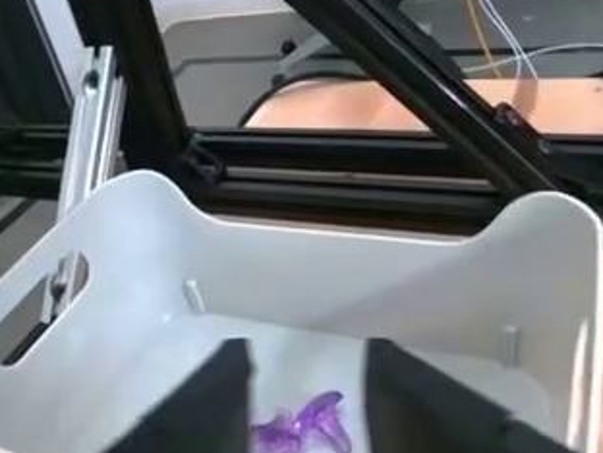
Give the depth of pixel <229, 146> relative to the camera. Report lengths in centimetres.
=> 40.1 cm
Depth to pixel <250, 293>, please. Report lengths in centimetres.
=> 28.0 cm
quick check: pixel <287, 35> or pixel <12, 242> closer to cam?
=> pixel <12, 242>
